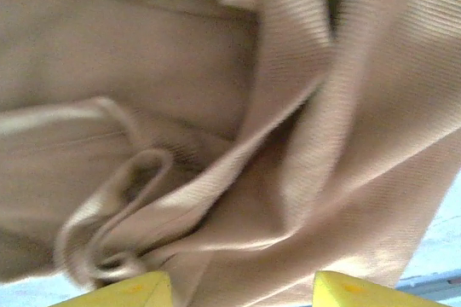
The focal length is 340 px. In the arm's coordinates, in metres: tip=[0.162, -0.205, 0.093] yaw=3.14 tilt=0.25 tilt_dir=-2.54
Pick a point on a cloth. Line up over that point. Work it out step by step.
Cloth: at (158, 59)
Spot straight below the gripper: (222, 229)
Error right in the picture ≈ -0.019 m
Error up in the picture ≈ 0.061 m
Picture right, in the arm's axes = (cos(yaw), sin(yaw)) = (cos(3.14), sin(3.14)) = (-1.000, 0.002)
Picture up, in the arm's axes = (-sin(yaw), cos(yaw)) = (-0.002, -1.000)
Move = error right × picture right + error up × picture up = -0.019 × (-1.000, 0.002) + 0.061 × (-0.002, -1.000) = (0.019, -0.061) m
Target = tip + move = (0.162, -0.205) + (0.019, -0.061) = (0.181, -0.266) m
Distance to move = √(0.019² + (-0.061)²) = 0.064 m
Lined up to begin with (within 0.02 m)? 0.064 ≥ 0.02, so no
